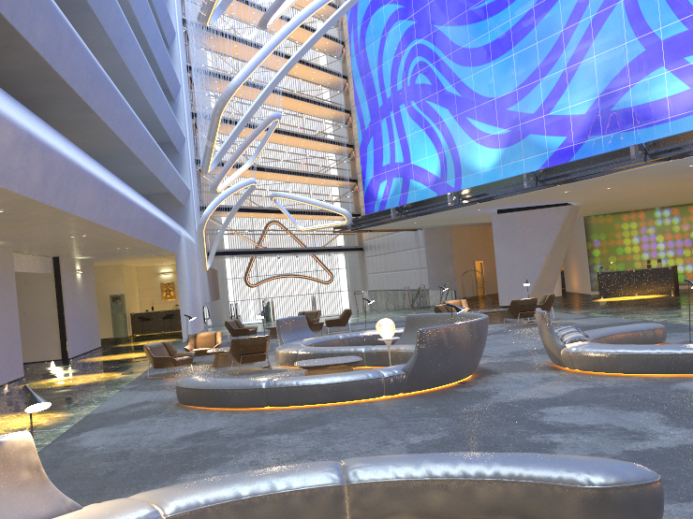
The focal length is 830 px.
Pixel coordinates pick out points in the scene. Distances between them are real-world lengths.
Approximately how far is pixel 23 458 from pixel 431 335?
7.76 meters

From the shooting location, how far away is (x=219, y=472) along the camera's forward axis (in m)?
8.27

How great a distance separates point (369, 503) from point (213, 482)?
3.82 feet

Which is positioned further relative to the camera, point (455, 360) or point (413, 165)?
point (413, 165)

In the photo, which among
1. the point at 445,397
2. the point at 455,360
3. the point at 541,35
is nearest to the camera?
the point at 445,397

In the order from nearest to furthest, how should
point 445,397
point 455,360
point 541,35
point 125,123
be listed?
1. point 445,397
2. point 455,360
3. point 125,123
4. point 541,35

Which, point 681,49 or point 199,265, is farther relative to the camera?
point 199,265

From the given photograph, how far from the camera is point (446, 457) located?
247 inches

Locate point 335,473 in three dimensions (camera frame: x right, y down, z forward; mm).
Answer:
(-81, 1598, 6154)

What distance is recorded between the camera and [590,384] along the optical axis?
39.4ft

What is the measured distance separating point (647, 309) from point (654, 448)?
19.3 metres

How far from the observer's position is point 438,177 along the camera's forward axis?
36.2m

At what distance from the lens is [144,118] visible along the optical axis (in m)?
34.1

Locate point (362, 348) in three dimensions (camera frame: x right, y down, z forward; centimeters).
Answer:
(32, 178, 1662)

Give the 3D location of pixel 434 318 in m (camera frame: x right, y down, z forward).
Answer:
(1.70, 1.15, 16.28)

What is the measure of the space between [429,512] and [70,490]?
3.90 meters

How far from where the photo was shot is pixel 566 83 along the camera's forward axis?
92.3 feet

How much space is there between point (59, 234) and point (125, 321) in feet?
68.4

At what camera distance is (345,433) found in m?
9.83

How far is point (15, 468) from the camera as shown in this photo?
5.48 metres

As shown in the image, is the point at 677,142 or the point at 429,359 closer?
the point at 429,359

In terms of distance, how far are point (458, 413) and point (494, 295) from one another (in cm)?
3990

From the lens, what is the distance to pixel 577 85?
90.7 ft
